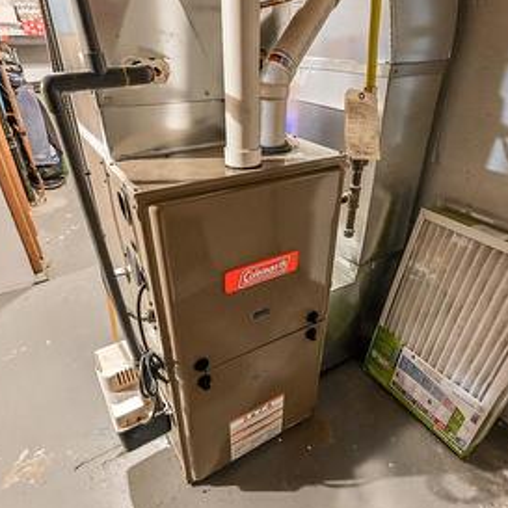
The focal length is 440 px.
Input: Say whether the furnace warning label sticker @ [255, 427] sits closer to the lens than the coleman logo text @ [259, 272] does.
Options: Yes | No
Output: No
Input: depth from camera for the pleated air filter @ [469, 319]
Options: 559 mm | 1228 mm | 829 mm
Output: 1228 mm
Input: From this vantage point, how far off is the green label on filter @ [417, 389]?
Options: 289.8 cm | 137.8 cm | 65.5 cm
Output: 137.8 cm
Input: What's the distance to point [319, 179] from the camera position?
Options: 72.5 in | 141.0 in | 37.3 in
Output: 37.3 in
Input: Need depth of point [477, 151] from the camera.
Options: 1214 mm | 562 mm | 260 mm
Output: 1214 mm
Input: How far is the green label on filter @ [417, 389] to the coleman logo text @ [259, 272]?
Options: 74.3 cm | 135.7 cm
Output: 74.3 cm
